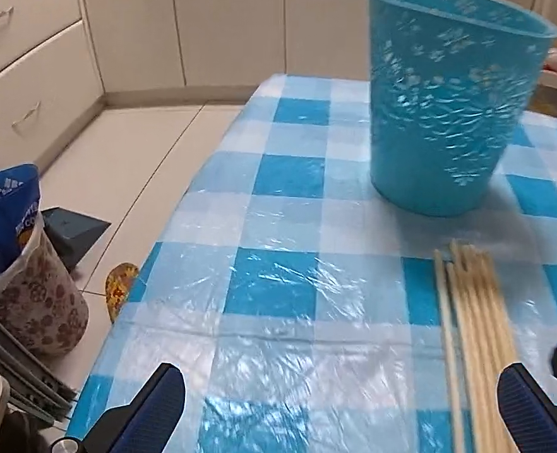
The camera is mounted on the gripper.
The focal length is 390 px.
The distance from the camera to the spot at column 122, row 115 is 1394 mm.
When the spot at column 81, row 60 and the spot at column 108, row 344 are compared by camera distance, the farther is the spot at column 81, row 60.
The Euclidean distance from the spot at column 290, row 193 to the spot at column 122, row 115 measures 1312 mm.
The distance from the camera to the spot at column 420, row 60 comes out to 205 mm.
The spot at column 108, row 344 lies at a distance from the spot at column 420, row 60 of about 255 mm.
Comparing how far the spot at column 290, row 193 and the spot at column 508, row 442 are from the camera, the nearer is the spot at column 508, row 442.
